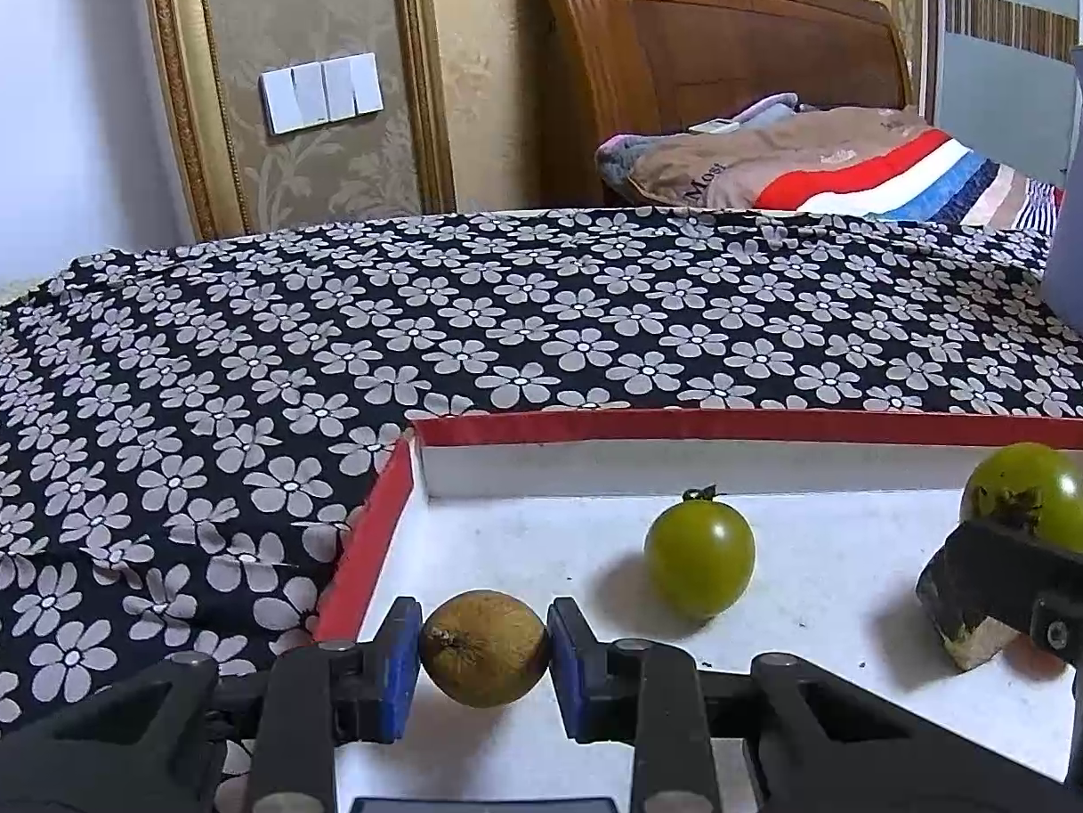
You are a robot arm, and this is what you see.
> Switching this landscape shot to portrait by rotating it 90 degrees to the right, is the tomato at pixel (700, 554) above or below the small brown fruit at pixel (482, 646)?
below
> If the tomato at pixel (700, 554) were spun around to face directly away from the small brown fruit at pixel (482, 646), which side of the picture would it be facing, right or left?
right
